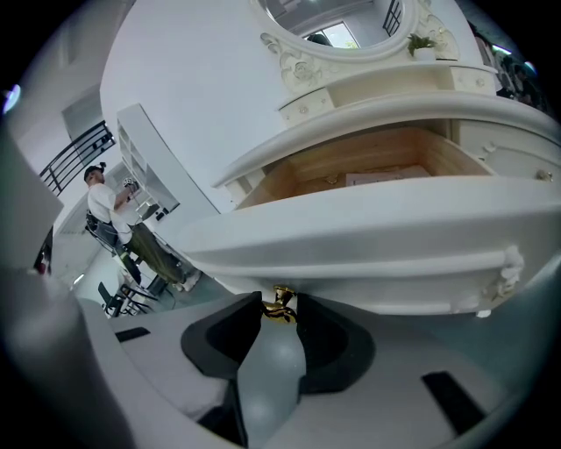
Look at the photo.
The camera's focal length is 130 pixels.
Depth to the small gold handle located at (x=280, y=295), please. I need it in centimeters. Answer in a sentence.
From the viewpoint of this photo, the small gold handle located at (x=280, y=295) is 10.0cm away.
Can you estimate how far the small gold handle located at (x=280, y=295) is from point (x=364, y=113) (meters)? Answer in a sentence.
The estimated distance from the small gold handle located at (x=280, y=295) to point (x=364, y=113) is 0.203m.
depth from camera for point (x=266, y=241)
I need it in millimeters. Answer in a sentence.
In camera coordinates, point (x=266, y=241) has a depth of 84mm.
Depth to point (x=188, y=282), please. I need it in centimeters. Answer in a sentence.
Point (x=188, y=282) appears at a camera distance of 120.5cm.
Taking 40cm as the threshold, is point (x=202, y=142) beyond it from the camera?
Yes.
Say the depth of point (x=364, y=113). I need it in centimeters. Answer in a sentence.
Point (x=364, y=113) has a depth from the camera of 10.5cm.
